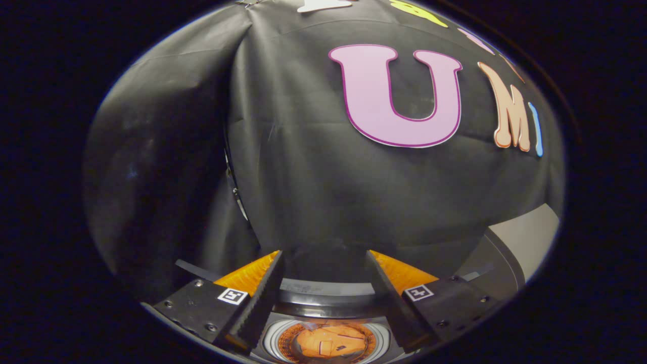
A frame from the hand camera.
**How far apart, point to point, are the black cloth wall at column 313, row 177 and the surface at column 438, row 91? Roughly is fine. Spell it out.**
thirty-one centimetres

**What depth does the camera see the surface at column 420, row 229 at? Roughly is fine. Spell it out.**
thirty-two centimetres

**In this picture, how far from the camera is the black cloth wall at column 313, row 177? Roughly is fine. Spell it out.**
thirty-one centimetres

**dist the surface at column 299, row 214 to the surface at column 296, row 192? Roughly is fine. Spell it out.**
six centimetres

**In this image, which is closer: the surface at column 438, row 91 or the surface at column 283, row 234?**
the surface at column 438, row 91

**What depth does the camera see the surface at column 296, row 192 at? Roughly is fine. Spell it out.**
thirty-two centimetres

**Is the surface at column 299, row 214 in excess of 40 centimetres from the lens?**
no

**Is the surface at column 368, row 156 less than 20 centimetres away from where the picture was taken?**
no

